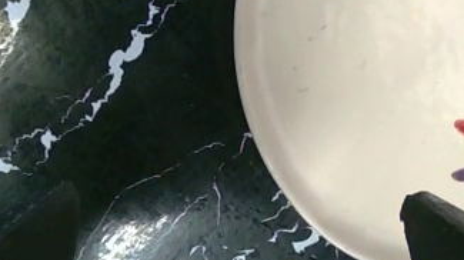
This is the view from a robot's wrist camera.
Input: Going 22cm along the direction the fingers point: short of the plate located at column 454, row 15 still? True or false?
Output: False
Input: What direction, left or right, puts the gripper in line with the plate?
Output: Right
